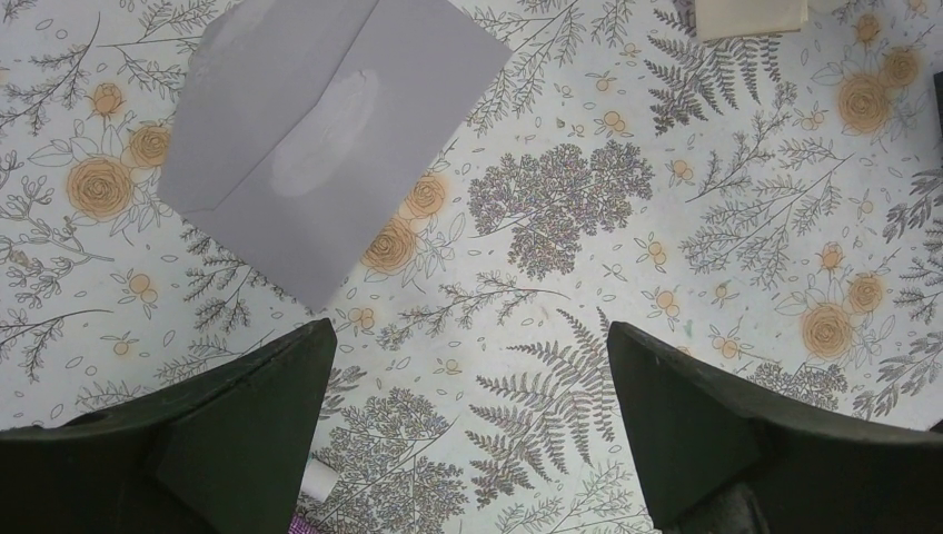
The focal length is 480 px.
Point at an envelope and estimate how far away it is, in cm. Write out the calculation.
Location: (324, 134)
Endpoints: (208, 29), (414, 184)
Size in pixels = sqrt((414 - 208)^2 + (184 - 29)^2) = 258 px
Physical size ≈ 16.6 cm
Depth = focal length * physical size / size in pixels = 480 * 16.6 / 258 = 30.9 cm
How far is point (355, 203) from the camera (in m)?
0.315
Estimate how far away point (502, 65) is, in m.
0.326
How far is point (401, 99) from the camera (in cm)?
31.9
